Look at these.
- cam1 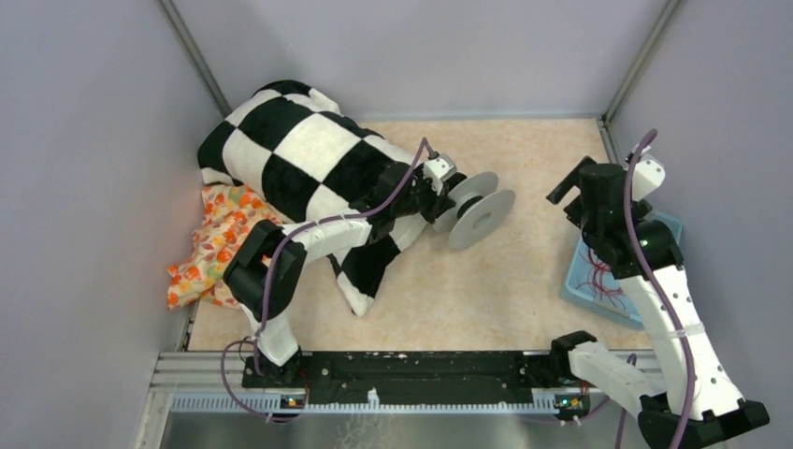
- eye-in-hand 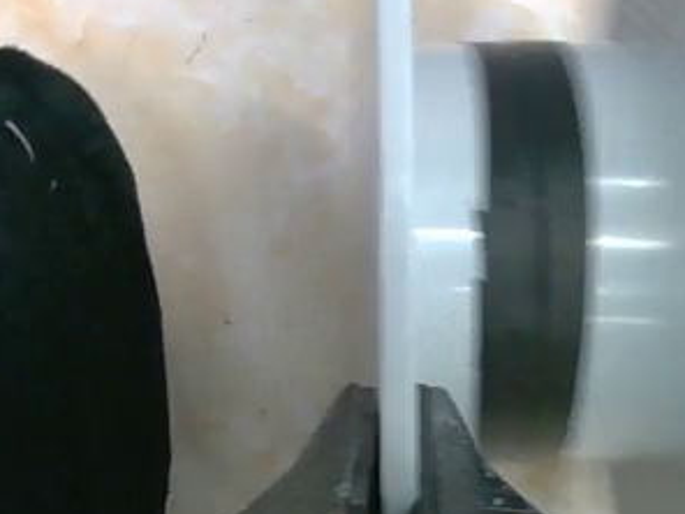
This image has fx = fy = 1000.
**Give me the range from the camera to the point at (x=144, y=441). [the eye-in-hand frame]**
It's roughly 8.3 inches from the lens.

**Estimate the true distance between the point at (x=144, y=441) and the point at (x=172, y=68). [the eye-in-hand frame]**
That's roughly 6.0 inches.

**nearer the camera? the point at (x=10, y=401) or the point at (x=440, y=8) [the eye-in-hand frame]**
The point at (x=10, y=401) sits closer.

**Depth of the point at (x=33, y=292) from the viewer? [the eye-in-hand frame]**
It's roughly 7.4 inches from the lens.

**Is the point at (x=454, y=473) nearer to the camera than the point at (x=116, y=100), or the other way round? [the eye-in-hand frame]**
The point at (x=454, y=473), by the look of it.

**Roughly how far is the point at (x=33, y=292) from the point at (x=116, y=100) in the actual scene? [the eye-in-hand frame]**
The distance is about 5.7 inches.

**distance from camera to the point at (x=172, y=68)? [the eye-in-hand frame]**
12.8 inches, roughly.

